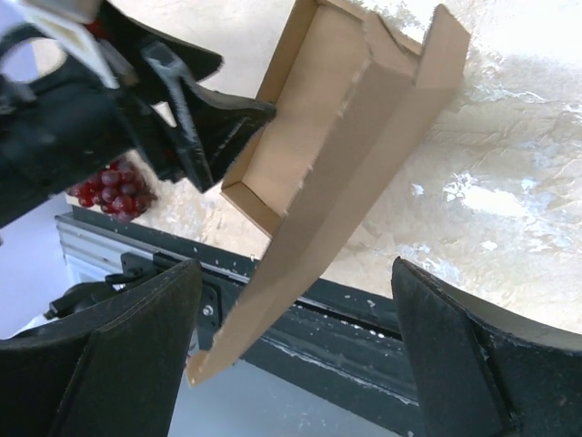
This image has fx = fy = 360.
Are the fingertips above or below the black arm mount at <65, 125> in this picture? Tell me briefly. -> The fingertips appear below the black arm mount at <65, 125> in the picture.
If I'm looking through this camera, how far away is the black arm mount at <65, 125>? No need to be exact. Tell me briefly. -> 0.18 m from the camera.
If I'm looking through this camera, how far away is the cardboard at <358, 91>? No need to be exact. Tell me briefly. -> 0.11 m from the camera.
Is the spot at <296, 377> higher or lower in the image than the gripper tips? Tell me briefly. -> In the image, the spot at <296, 377> appears lower than the gripper tips.
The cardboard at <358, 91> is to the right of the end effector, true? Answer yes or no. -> Yes.
